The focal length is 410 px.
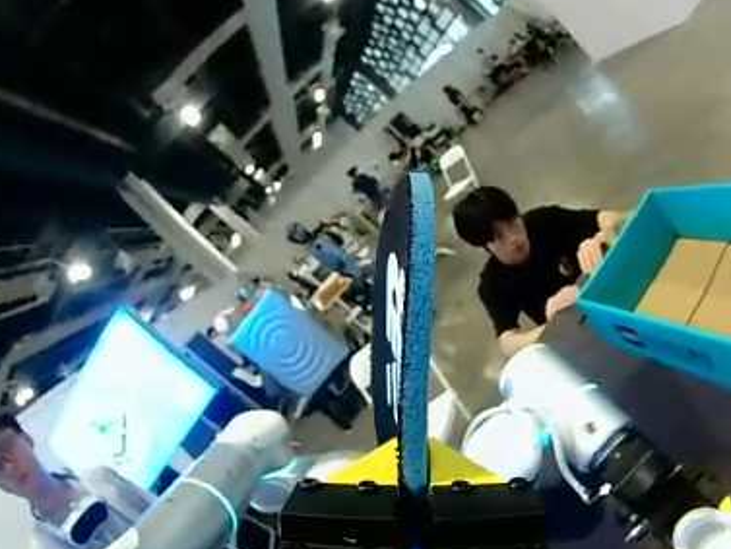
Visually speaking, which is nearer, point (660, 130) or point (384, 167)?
point (660, 130)

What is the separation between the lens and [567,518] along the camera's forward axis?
49.8cm

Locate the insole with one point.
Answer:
(408,301)

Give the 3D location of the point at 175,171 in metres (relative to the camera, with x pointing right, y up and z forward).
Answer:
(-3.342, 1.785, 6.424)

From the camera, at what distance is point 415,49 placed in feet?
21.85

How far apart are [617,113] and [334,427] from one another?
422.5 cm

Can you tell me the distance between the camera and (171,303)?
6377 millimetres

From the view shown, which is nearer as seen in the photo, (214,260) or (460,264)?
(460,264)

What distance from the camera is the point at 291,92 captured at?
267.74 inches

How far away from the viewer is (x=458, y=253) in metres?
4.24

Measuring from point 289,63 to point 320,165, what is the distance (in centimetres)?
198.1

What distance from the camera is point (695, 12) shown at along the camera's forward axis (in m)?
3.12

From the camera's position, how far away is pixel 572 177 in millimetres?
3244

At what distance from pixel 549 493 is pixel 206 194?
743.7 cm

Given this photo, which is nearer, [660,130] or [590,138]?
[660,130]

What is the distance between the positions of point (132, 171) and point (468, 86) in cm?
580.6

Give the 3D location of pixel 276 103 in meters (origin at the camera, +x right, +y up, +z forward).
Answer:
(-1.670, 3.065, 6.817)

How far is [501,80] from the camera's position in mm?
6350
